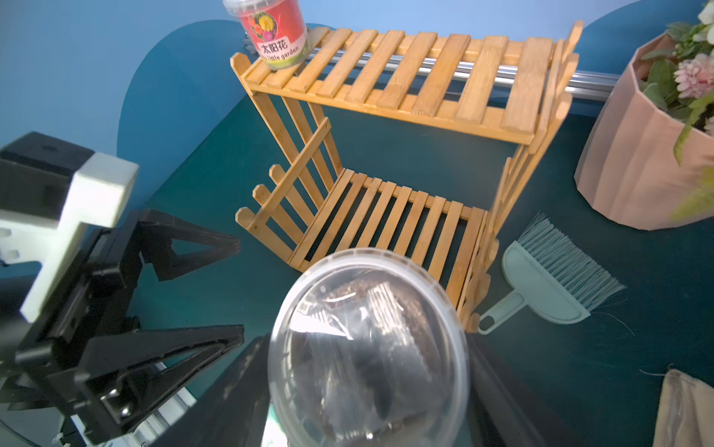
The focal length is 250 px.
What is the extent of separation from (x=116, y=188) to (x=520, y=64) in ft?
0.95

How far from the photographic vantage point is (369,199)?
47.7 centimetres

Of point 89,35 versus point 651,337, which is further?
point 89,35

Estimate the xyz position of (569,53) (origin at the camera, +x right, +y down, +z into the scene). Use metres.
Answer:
(0.162, -0.111, 0.191)

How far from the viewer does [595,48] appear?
420 millimetres

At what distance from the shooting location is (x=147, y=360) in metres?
0.15

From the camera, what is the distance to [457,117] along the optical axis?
0.18 metres

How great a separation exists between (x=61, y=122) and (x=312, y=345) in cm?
75.0

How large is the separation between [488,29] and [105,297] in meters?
0.64

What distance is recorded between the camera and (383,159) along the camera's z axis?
0.54 m

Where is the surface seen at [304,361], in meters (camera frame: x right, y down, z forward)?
(-0.019, 0.049, 0.087)

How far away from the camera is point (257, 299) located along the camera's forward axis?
44.1 cm

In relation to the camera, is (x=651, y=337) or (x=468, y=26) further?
(x=468, y=26)

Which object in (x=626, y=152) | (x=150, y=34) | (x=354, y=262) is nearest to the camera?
(x=354, y=262)

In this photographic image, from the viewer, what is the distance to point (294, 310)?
9.1cm

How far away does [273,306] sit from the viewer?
430 mm

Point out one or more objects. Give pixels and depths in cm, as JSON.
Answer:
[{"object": "shelf", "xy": [405, 78], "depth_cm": 21.9}, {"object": "red-labelled container", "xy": [276, 34], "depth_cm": 23.4}, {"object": "small brush", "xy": [556, 278], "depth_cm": 37.0}]

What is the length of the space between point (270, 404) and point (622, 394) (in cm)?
42.9
